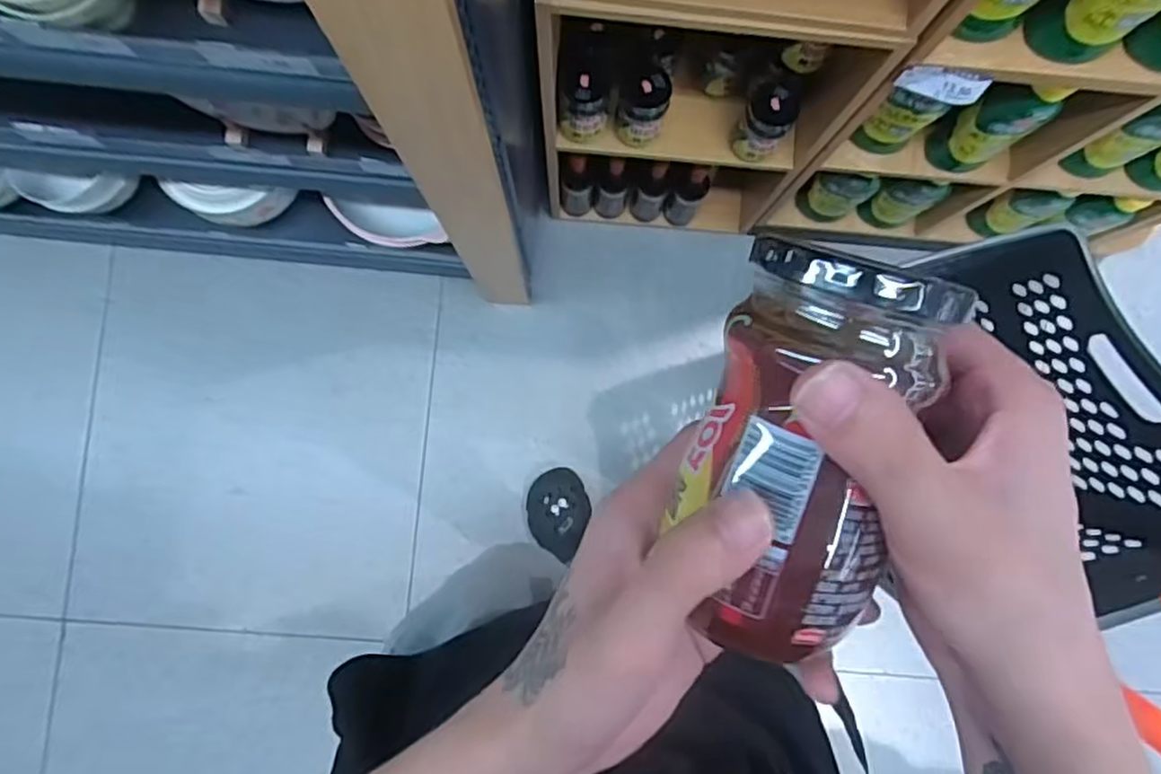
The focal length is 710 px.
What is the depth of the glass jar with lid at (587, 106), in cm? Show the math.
Edges: (583, 69), (583, 142)
Physical size: about 10.0 cm
Apparent size = 142 - 69 = 73 px
Distance from the camera = focal length * physical size / apparent size = 710 * 10.0 / 73 = 97.3 cm
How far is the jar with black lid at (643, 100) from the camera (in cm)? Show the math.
Edges: (659, 66), (625, 144)
Physical size: about 11.9 cm
Apparent size = sqrt((659 - 625)^2 + (144 - 66)^2) = 85 px
Distance from the camera = focal length * physical size / apparent size = 710 * 11.9 / 85 = 99.4 cm
